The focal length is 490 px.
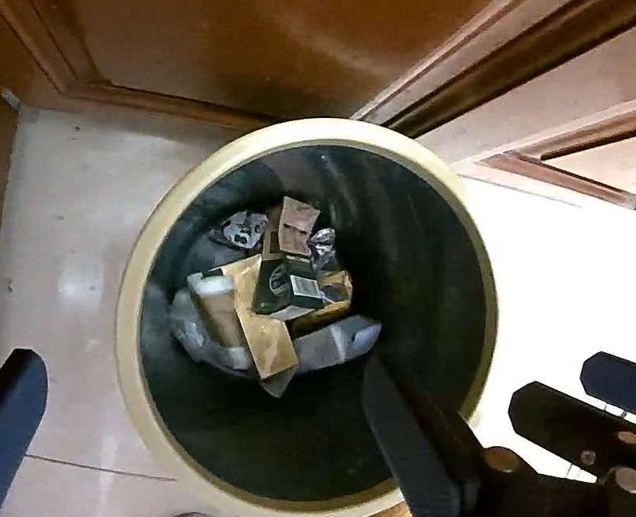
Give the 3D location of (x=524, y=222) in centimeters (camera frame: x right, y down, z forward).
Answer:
(26.5, -4.1, 59.0)

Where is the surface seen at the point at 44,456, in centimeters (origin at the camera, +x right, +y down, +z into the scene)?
(-27.3, 21.5, 43.1)

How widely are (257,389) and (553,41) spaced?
378 millimetres

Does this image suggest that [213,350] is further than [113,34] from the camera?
Yes

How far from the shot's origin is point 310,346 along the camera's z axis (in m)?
0.451

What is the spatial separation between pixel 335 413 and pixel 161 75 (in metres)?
0.299

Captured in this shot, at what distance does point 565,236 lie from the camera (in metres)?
0.616

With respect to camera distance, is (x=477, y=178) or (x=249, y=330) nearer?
(x=249, y=330)

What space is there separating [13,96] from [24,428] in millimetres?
371

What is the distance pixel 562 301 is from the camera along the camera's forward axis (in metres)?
0.620

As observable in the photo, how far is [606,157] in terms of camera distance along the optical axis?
382mm

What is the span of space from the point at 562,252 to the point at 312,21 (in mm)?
530

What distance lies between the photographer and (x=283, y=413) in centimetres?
41.9

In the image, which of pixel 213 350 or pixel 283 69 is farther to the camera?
pixel 213 350

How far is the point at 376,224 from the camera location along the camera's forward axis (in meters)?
0.436

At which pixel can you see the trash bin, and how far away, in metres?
[132,296], 0.232 metres

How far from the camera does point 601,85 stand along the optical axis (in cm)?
20.8

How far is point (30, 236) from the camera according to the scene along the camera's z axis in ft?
1.370
